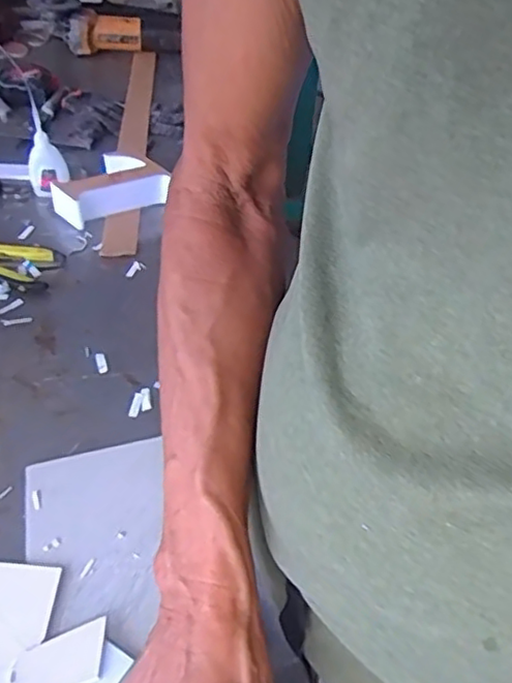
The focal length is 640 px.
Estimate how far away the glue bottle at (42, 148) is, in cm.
77.7
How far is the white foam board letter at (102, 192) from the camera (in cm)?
78.0
